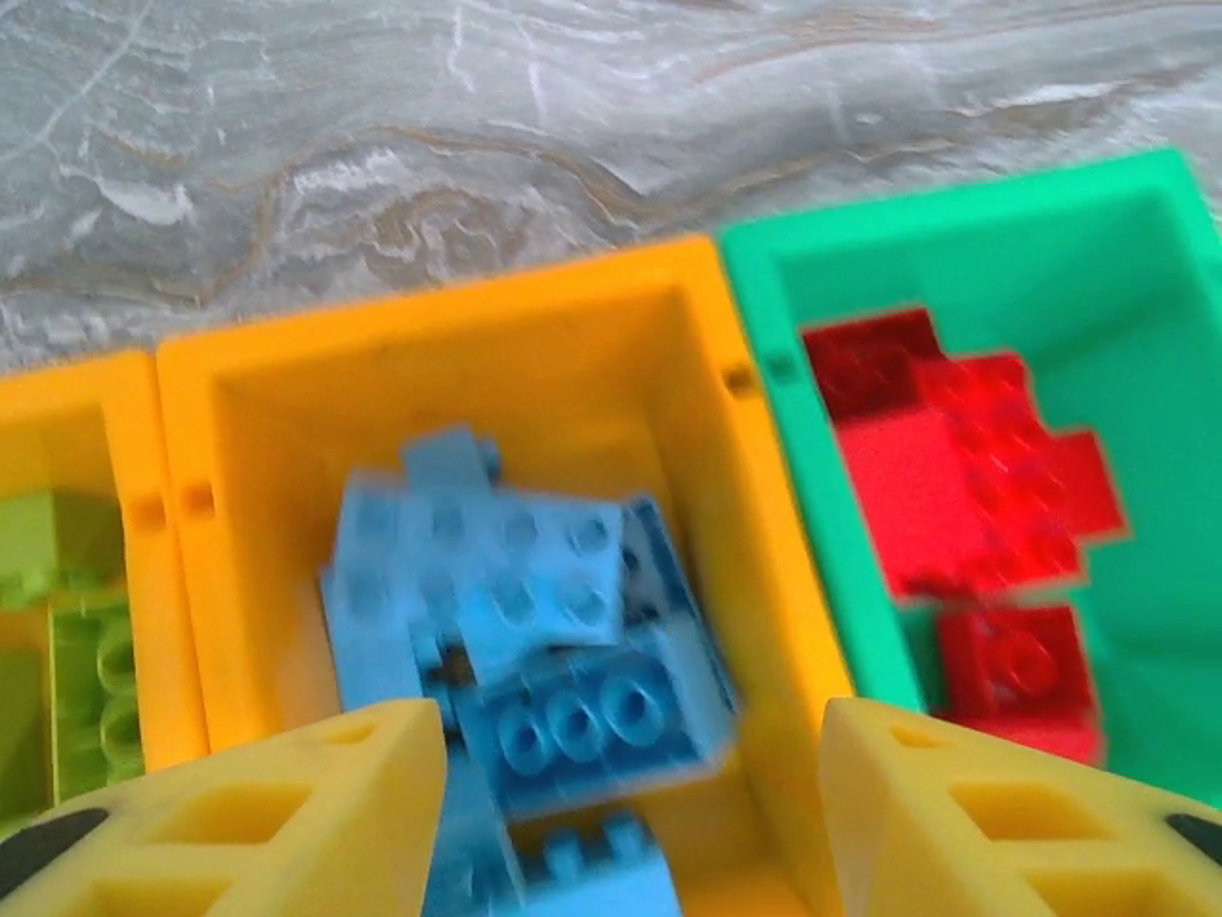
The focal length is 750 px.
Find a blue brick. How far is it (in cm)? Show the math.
Location: (443, 459)
Edge pixels: (403, 457), (499, 457)
Size in pixels = 499 - 403 = 96 px
Actual size ≈ 2.5 cm
Depth = focal length · actual size / size in pixels = 750 · 2.5 / 96 = 19.5 cm
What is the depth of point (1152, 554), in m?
0.20
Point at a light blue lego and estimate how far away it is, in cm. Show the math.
Location: (592, 725)
Edge pixels: (483, 764), (717, 683)
Size in pixels = √((717 - 483)² + (764 - 683)²) = 248 px
Actual size ≈ 5.9 cm
Depth = focal length · actual size / size in pixels = 750 · 5.9 / 248 = 17.8 cm
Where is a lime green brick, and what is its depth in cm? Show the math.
Location: (62, 539)
Edge pixels: (62, 491), (62, 587)
Size in pixels = 587 - 491 = 96 px
Actual size ≈ 2.4 cm
Depth = focal length · actual size / size in pixels = 750 · 2.4 / 96 = 18.8 cm
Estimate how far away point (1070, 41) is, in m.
0.28
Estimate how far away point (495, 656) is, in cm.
17.9
